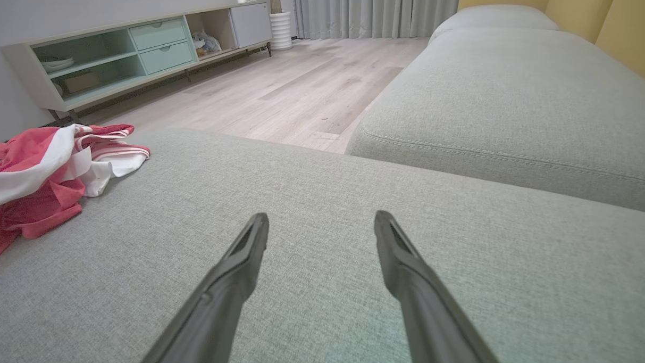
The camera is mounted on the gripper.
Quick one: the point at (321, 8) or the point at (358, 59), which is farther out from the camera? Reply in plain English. The point at (321, 8) is deeper.
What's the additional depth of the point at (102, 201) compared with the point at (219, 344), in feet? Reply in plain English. It's 0.7 feet farther away.
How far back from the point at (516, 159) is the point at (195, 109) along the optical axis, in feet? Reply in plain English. 4.4 feet more distance.
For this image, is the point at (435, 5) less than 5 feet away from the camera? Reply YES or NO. NO
